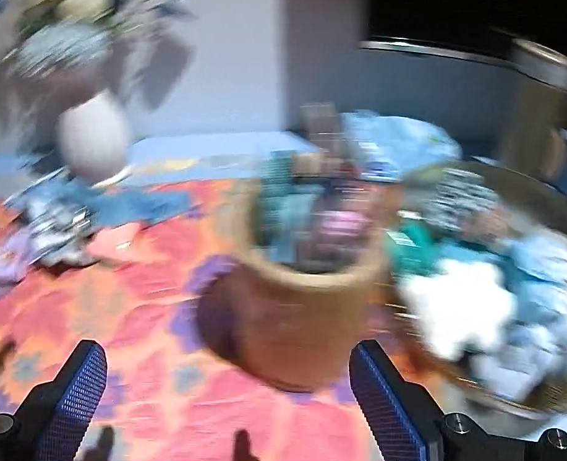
[request] How far back from the lens is pixel (520, 99)? (in inches) Just the number.
[reply] 13.8
[request] Taking depth into account, what's the distance between pixel (195, 124) and pixel (146, 329)? (in inches) Just the number.
[reply] 14.1
[request] distance from camera to pixel (192, 166)? (in inches) Just the number.
[reply] 18.9
